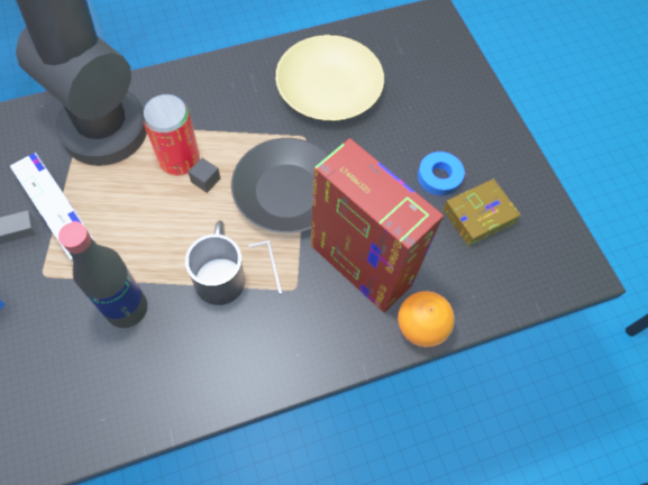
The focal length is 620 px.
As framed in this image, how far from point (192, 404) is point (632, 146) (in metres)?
1.585

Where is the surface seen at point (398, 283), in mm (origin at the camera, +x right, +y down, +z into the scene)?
(94, 52, 784)

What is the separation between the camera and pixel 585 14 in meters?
2.076

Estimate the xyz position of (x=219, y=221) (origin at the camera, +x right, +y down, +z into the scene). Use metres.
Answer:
(-0.145, -0.029, 0.853)

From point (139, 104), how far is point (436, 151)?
0.479 meters

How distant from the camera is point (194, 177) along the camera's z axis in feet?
3.032

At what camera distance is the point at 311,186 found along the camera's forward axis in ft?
3.125

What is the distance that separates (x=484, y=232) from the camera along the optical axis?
2.961 feet

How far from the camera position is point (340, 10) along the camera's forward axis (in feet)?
6.703

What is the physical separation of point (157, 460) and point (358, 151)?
1005mm

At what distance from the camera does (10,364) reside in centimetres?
81.9

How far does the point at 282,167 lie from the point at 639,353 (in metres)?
1.122

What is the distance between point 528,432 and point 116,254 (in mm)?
1126

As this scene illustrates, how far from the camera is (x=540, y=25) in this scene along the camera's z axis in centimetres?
204.6

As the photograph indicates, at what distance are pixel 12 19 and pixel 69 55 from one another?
4.764 ft

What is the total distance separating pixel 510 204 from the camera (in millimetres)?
924

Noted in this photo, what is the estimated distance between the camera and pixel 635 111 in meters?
1.903

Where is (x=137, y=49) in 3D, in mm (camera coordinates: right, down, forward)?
(-591, -610, 1938)
